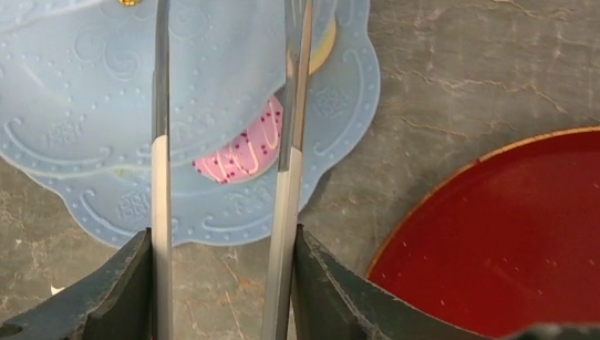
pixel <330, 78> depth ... 31.5 cm
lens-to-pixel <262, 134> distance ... 28.9 cm
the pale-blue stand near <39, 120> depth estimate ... 20.9 cm
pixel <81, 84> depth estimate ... 21.8 cm
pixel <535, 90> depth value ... 32.7 cm
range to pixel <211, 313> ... 30.9 cm
